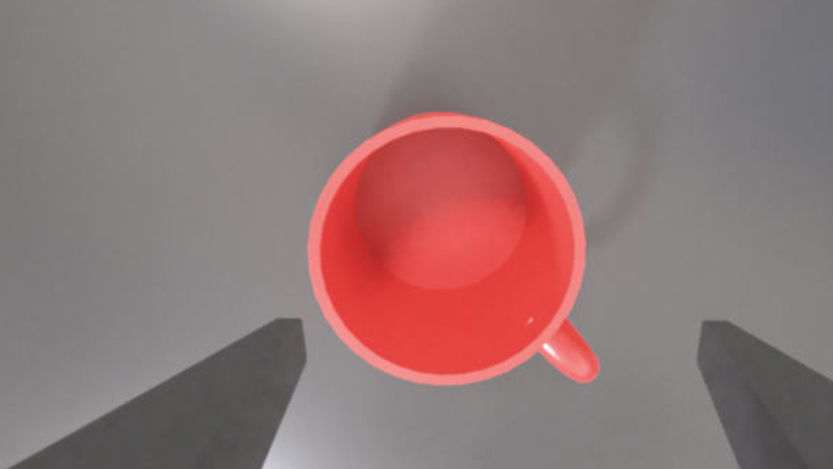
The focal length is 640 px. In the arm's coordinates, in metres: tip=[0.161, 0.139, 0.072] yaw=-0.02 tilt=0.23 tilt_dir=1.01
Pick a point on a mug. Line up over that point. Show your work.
Mug: at (451, 253)
Going straight down, the gripper lands at: (462, 216)
Gap right in the picture ≈ -0.005 m
Gap up in the picture ≈ -0.016 m
Picture right, in the arm's axes = (cos(yaw), sin(yaw)) = (cos(-0.02), sin(-0.02)) = (1.000, -0.020)
Picture up, in the arm's axes = (-sin(yaw), cos(yaw)) = (0.020, 1.000)
Move = gap right * picture right + gap up * picture up = -0.005 * (1.000, -0.020) + (-0.016) * (0.020, 1.000) = (-0.005, -0.016) m
Target = tip + move = (0.161, 0.139) + (-0.005, -0.016) = (0.156, 0.123) m
Distance to move = sqrt((-0.005)^2 + (-0.016)^2) = 0.017 m
Already lined up (within 0.02 m)? 0.017 < 0.02, so yes
